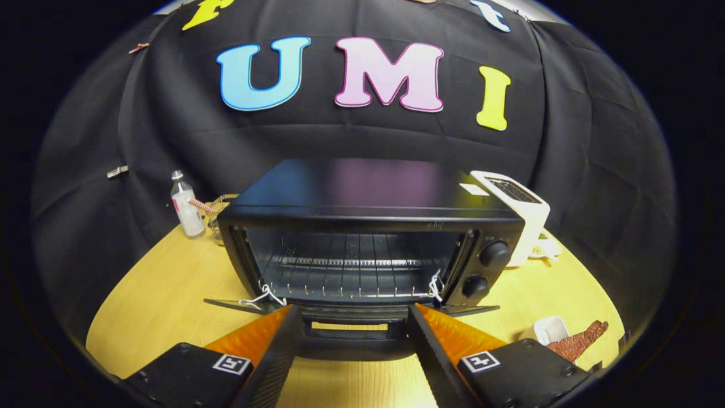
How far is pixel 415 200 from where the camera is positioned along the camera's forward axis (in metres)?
0.24

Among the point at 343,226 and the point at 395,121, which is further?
the point at 395,121

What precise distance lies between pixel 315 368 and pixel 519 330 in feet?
1.06

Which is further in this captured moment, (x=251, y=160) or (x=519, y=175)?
(x=519, y=175)

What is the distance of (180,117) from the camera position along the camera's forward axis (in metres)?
0.55

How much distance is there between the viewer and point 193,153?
62.5 centimetres

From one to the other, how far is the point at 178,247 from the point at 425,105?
0.90 meters

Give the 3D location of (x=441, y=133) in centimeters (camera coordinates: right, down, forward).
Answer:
(27.9, -29.0, 71.9)

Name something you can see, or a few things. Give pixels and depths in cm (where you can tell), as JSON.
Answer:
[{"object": "wire rack", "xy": [346, 265]}, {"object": "white pop-up toaster", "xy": [534, 223], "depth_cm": 33.5}, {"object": "door handle", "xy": [350, 330]}, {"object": "wooden table", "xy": [169, 285], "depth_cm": 30.3}, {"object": "clear plastic bottle", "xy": [186, 212]}, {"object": "toaster oven", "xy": [373, 237]}]

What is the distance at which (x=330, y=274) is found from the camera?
1.103 ft

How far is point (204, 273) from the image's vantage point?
35.2 cm

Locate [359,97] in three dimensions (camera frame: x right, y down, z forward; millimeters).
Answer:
(-5, -397, 644)

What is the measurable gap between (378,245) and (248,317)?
0.27m

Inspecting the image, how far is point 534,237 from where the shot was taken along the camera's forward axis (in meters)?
0.35

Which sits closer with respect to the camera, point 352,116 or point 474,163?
point 352,116

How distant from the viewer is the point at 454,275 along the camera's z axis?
0.799 ft

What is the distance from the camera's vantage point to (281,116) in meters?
0.64

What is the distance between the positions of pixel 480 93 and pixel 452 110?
0.539 ft
